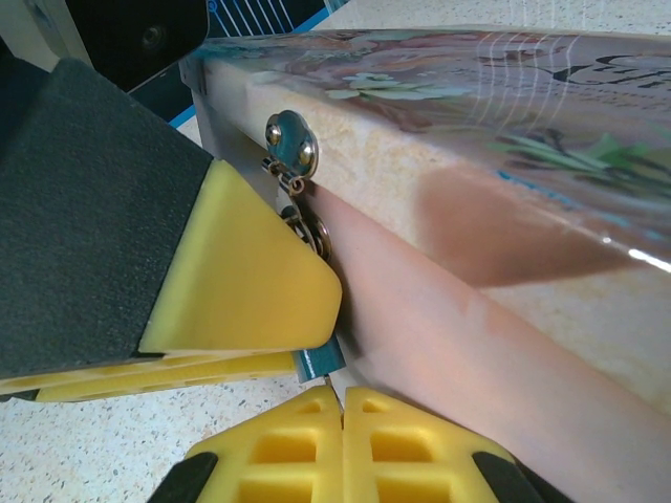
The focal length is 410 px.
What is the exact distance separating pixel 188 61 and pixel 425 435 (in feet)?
0.489

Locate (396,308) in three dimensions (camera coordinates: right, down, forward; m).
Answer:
(0.011, 0.010, 0.078)

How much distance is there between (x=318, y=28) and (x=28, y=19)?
0.608m

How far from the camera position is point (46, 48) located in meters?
0.113

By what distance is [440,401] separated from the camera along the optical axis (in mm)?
76

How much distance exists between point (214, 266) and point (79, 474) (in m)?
0.248

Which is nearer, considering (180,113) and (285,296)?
(285,296)

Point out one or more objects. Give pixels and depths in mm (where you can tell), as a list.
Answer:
- padlock [317,363]: 86 mm
- key [333,391]

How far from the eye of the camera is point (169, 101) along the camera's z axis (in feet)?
2.104

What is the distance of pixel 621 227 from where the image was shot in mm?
40

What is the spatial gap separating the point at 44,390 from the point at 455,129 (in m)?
0.095

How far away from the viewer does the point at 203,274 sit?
67 millimetres

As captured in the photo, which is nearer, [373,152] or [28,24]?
[373,152]

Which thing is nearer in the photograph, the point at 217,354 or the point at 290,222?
the point at 217,354

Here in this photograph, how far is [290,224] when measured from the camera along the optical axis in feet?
0.315

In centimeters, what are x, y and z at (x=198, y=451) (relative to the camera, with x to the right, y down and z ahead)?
(-2.2, 3.1, 6.5)

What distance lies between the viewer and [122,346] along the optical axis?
0.060 meters

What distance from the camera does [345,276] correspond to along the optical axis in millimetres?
91
